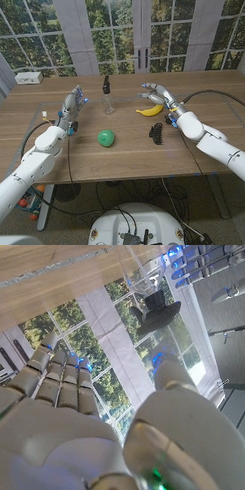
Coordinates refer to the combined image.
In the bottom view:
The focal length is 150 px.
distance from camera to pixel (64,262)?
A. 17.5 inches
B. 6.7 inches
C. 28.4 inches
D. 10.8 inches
D
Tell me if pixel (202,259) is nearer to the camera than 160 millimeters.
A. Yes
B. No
B
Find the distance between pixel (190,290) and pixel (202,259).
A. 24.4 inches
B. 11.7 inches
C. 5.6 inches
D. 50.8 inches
A
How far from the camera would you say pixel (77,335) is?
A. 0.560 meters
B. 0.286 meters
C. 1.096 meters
A
